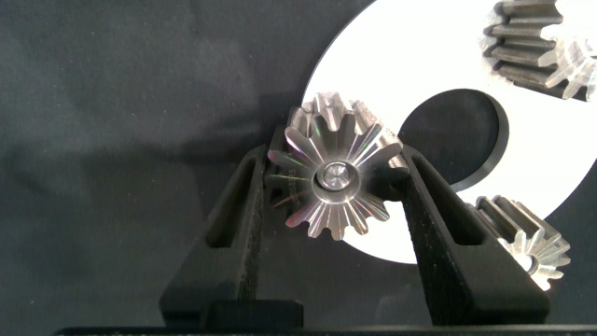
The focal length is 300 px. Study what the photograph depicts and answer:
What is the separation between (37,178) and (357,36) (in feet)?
0.52

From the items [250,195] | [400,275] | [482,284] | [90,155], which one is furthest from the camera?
[400,275]

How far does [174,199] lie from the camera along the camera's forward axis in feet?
0.49

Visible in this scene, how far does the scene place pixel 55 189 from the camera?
0.15 metres

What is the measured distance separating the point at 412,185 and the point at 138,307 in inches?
7.08

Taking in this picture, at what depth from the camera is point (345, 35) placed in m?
0.11

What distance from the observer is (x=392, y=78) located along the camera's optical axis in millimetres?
119

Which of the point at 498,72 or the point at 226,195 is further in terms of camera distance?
the point at 498,72

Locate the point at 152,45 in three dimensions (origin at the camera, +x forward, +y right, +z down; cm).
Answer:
(11.8, -5.9, -4.8)

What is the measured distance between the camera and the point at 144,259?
16.6 cm

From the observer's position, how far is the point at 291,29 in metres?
0.12

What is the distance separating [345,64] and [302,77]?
1.8cm

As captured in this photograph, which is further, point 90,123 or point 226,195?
point 90,123

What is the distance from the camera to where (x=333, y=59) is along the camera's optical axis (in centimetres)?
11.6

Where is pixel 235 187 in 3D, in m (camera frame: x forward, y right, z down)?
(0.097, -0.021, 0.006)

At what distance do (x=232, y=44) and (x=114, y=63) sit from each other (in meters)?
0.05

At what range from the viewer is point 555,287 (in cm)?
18.1

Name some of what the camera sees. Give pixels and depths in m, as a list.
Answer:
- white disc [522, 103]: 0.125 m
- larger gear [335, 177]: 0.107 m
